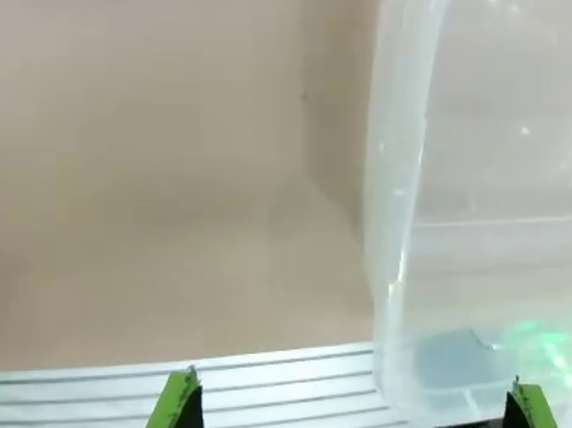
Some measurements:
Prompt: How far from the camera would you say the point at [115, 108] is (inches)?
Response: 9.6 in

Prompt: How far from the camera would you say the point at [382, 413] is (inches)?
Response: 22.9 in

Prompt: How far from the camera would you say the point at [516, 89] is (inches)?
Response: 10.6 in

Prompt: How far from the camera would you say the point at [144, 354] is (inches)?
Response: 12.3 in

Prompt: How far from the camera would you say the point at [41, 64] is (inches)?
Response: 9.0 in

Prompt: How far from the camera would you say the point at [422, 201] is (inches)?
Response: 11.5 in

